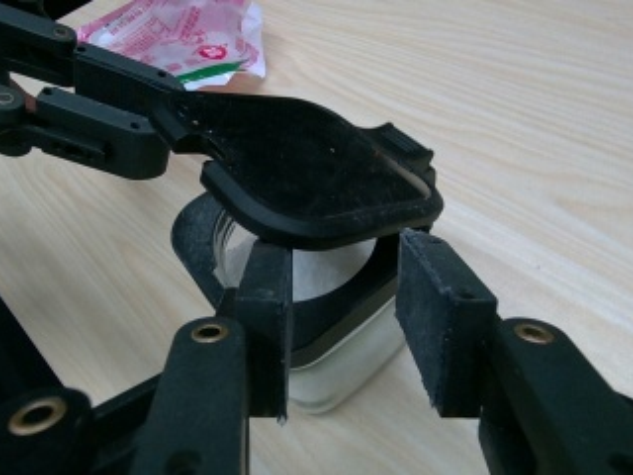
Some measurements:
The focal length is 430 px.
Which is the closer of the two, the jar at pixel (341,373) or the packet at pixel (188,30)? jar
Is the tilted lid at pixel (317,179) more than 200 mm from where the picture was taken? Nope
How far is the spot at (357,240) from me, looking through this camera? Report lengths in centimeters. 11.6
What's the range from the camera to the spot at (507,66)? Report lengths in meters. 0.307
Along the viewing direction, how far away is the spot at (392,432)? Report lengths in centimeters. 18.1
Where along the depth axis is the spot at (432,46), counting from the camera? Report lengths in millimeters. 331
